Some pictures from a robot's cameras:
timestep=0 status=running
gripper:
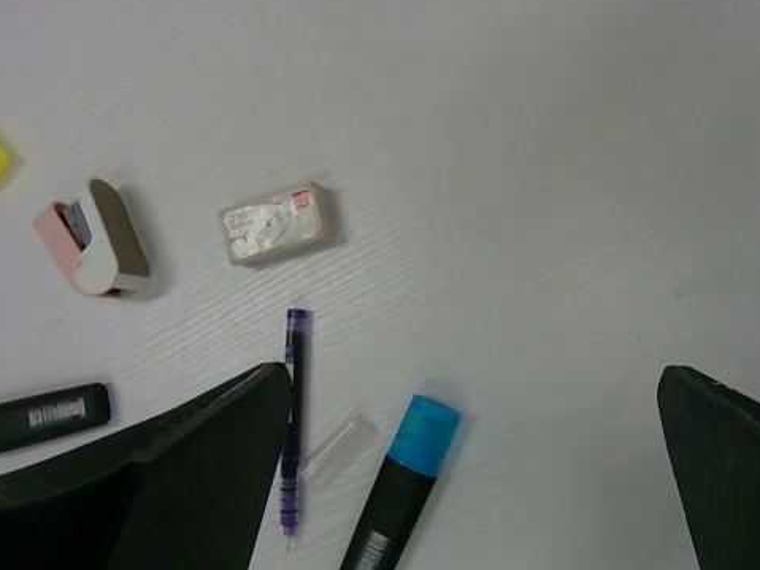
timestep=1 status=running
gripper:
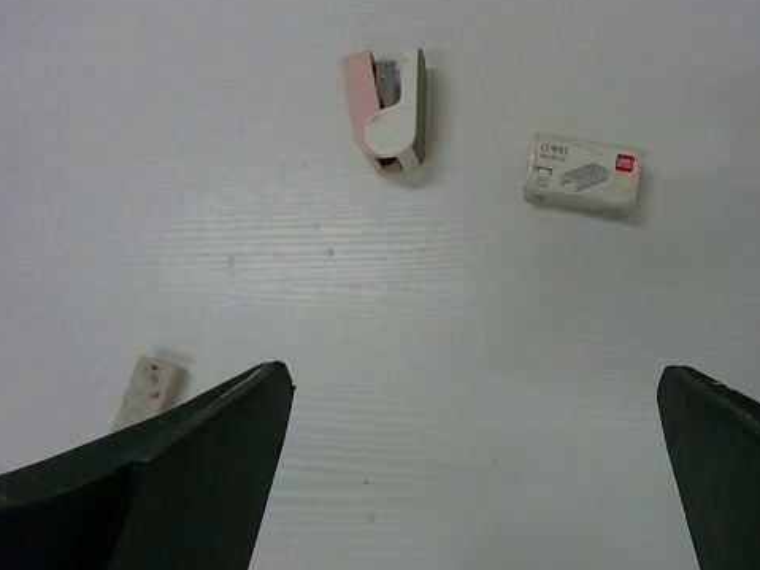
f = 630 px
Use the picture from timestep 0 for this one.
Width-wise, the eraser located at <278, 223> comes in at 30 millimetres.
